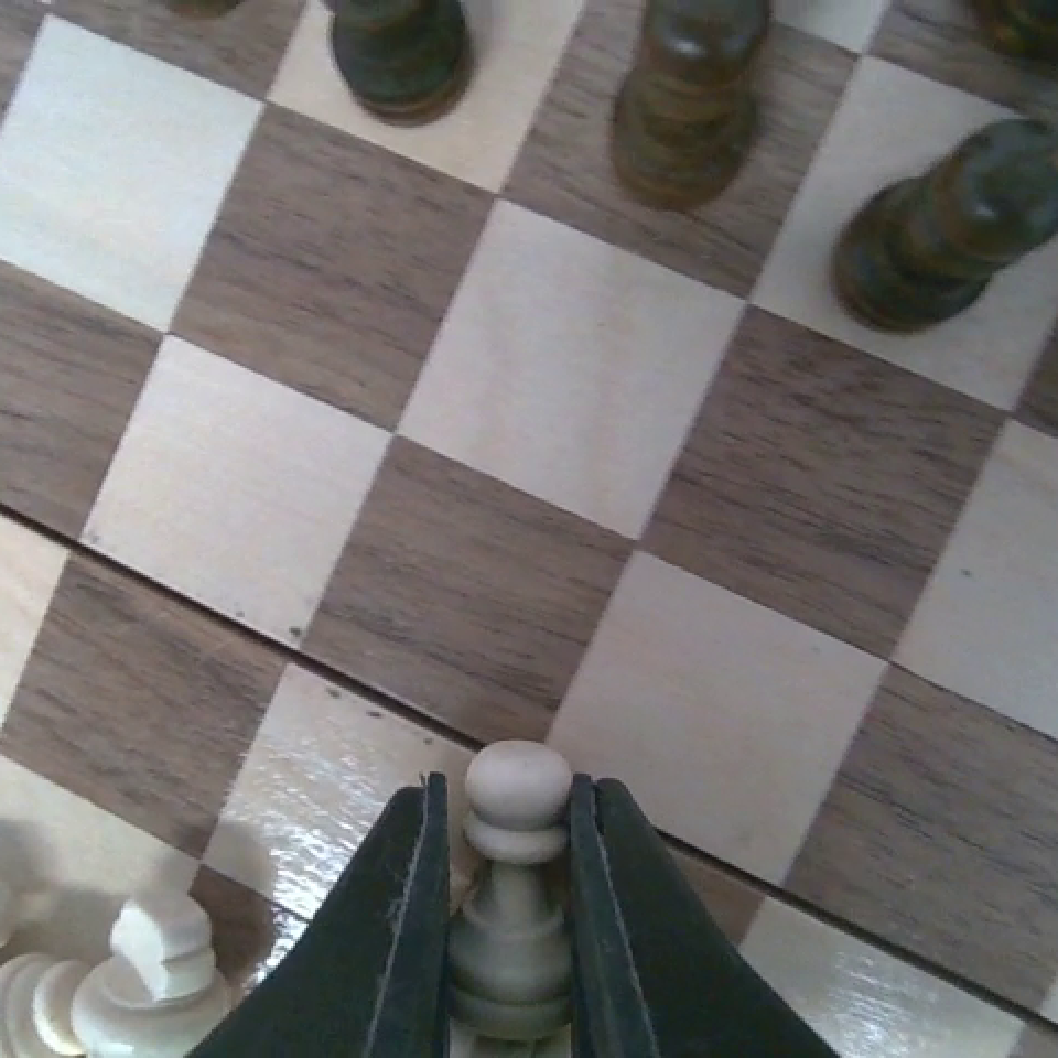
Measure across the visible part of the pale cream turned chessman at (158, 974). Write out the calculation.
Real size ≈ 1.5 cm
Edges: (89, 974), (219, 974)
Size in pixels = 219 − 89 = 130 px
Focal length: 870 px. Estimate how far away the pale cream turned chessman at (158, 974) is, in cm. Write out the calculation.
Distance = focal length × real size ÷ size in pixels = 870 × 1.5 ÷ 130 = 10.0 cm
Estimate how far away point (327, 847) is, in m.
0.102
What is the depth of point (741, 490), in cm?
9.6
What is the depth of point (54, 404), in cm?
10.5
